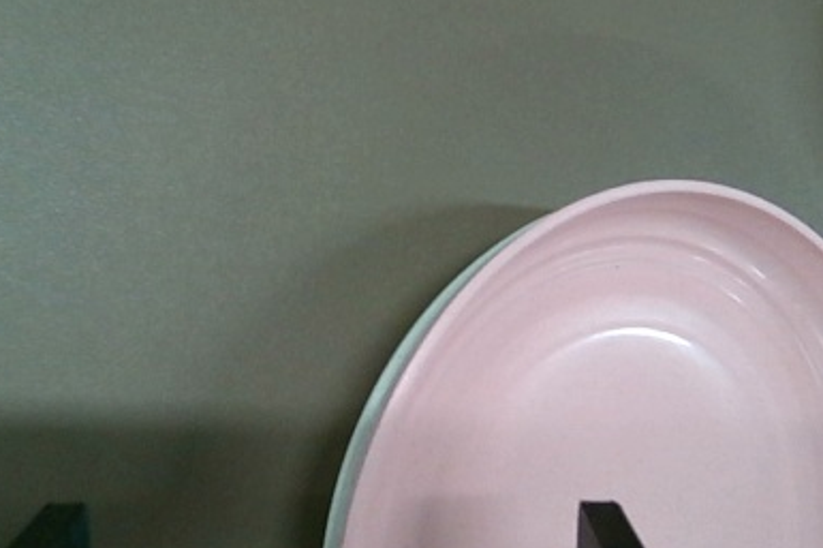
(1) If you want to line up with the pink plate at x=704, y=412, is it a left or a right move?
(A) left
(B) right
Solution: B
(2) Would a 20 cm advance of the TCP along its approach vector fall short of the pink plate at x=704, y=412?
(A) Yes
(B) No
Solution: B
